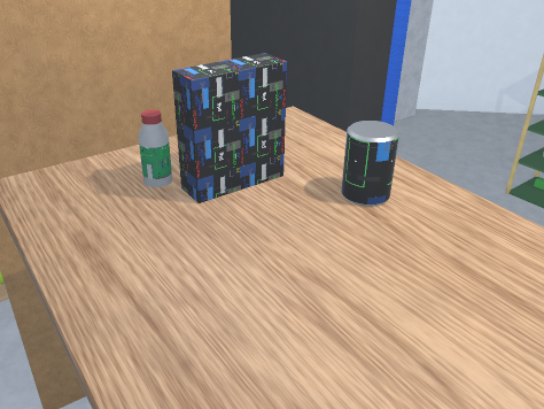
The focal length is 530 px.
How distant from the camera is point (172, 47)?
1.235 metres

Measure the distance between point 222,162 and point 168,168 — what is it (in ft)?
0.333

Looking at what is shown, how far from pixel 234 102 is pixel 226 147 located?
0.223 ft

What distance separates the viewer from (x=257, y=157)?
0.828 meters

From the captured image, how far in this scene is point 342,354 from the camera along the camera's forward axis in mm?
545

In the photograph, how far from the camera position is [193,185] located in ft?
2.605

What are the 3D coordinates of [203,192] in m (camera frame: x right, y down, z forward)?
(-0.103, -0.018, 0.794)

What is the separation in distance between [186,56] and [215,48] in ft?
0.263

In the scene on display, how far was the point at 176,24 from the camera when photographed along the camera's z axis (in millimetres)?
1216

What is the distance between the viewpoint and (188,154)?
0.775m

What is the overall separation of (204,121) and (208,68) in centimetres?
7.6

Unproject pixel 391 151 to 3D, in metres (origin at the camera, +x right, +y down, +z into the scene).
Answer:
(0.170, -0.076, 0.760)

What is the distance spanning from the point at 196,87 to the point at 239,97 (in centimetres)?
7.3

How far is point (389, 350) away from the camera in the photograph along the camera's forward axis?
551mm

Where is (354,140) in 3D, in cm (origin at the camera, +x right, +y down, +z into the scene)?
(11.6, -9.1, 75.8)

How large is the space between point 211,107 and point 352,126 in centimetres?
20.7

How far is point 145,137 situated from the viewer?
79.9 centimetres

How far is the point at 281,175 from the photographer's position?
87.6 cm
